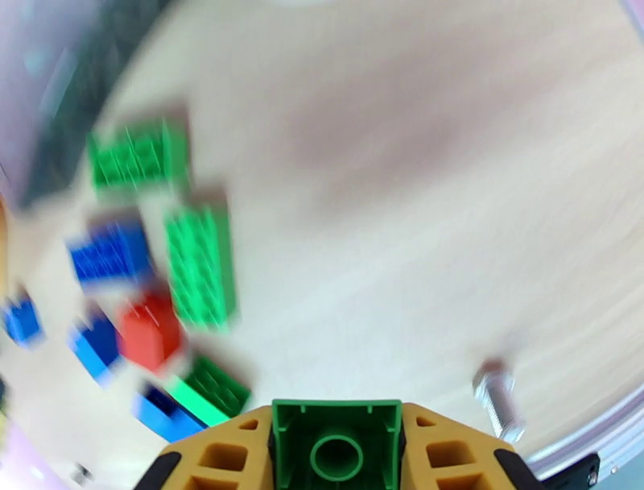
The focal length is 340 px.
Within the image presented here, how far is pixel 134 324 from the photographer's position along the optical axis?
0.559 feet

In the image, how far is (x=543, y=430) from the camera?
0.188 meters

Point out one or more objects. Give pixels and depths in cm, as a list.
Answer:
- green brick (336,454): 7.8 cm

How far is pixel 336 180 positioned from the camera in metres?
0.164

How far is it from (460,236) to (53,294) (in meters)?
0.328

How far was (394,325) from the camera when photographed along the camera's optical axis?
0.180m

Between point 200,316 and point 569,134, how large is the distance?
0.738 feet

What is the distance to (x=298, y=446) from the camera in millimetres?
78

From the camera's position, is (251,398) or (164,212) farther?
(251,398)

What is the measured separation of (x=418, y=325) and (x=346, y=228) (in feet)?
0.216

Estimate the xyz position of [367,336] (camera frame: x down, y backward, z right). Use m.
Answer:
(0.045, -0.184, 0.019)

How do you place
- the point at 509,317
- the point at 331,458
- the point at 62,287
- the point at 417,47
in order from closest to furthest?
the point at 331,458
the point at 417,47
the point at 509,317
the point at 62,287

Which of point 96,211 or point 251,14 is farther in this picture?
point 96,211

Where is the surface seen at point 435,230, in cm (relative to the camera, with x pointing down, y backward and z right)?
(-1.2, -16.4, 5.1)

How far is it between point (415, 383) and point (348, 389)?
41mm

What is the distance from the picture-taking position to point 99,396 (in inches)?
9.76

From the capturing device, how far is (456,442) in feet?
0.216

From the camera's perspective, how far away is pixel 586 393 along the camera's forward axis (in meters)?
0.176
